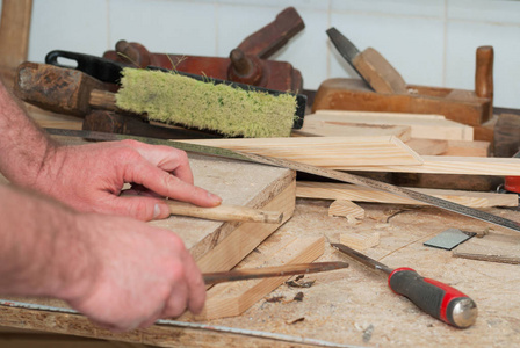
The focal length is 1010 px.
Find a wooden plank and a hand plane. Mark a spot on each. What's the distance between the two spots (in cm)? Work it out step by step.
Wooden plank: at (324, 150), depth ~ 106.8 cm
Hand plane: at (238, 58), depth ~ 131.6 cm
Gap in the image plane ~ 15.8 cm
Depth gap = 131.6 - 106.8 = 24.8 cm
Total distance = sqrt(gap in the image plane**2 + depth gap**2) = sqrt(15.8**2 + 24.8**2) = 29.4 cm
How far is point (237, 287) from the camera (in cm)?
87.3
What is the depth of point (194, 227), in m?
0.902
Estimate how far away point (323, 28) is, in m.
1.519
